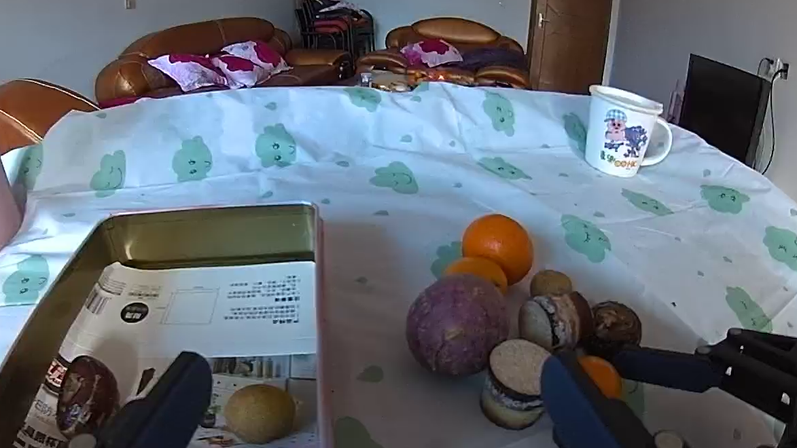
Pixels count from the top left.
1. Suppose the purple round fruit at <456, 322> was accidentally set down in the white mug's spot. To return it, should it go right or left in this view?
left
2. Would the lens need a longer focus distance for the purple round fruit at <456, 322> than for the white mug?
no
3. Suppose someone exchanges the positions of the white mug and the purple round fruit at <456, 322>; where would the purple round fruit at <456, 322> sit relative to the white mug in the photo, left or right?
right
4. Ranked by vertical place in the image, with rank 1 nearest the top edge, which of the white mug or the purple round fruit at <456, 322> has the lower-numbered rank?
the white mug
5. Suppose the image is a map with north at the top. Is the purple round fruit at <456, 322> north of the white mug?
no
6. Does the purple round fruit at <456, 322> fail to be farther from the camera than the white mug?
yes
